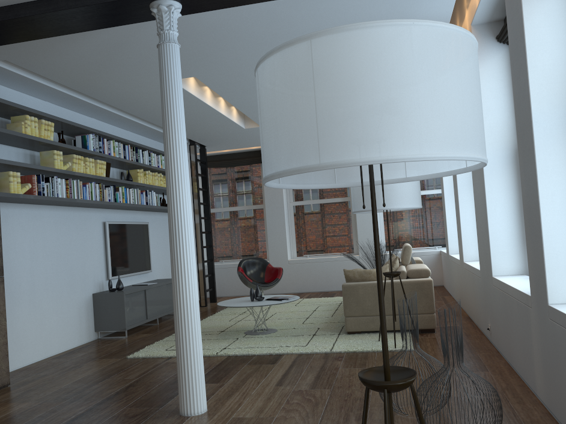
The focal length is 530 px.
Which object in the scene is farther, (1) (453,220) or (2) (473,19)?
(1) (453,220)

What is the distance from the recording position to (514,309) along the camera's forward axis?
3998 millimetres

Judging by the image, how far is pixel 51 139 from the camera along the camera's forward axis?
19.1 feet

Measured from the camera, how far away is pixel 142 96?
255 inches

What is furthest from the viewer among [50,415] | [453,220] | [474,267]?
[453,220]

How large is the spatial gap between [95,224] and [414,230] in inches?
242

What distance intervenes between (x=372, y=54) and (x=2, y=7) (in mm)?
3556

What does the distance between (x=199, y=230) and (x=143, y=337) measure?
3058 millimetres

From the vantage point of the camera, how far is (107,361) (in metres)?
5.56

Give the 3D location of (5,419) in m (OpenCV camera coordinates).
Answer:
(-2.02, 1.51, 3.86)

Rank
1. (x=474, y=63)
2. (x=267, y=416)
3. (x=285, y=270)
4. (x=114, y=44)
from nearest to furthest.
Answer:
(x=474, y=63), (x=267, y=416), (x=114, y=44), (x=285, y=270)

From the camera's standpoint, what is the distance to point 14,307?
5570mm

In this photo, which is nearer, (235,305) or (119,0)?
(119,0)

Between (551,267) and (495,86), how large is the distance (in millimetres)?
2344

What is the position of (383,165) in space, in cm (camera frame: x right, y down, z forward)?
(38, -18, 204)

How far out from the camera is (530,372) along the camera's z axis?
144 inches

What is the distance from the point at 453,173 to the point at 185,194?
2.28 metres

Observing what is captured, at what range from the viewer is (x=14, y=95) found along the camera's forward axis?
5847mm

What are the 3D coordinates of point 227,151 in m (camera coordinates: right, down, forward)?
(-1.15, -1.25, 11.07)

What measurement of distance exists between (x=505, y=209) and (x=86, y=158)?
15.7ft

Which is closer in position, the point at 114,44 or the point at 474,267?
the point at 114,44

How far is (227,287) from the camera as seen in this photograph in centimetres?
1099

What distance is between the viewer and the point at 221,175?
37.6 ft
